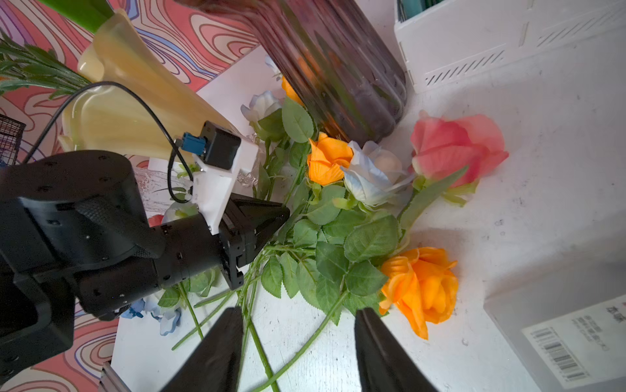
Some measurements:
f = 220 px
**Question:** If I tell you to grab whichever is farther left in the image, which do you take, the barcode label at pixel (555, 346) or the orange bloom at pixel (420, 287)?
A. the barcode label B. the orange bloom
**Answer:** B. the orange bloom

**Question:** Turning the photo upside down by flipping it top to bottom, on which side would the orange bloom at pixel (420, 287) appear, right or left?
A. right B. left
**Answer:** A. right

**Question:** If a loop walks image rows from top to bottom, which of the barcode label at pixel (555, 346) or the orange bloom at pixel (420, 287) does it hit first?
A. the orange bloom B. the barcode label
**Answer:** A. the orange bloom

